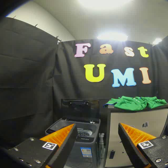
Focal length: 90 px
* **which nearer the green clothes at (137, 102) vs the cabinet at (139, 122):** cabinet
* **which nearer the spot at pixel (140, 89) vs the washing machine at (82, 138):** washing machine at (82, 138)
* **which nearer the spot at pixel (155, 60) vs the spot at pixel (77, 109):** spot at pixel (77, 109)
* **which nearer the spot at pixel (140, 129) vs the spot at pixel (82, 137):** spot at pixel (140, 129)
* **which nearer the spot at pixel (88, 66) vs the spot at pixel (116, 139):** spot at pixel (116, 139)
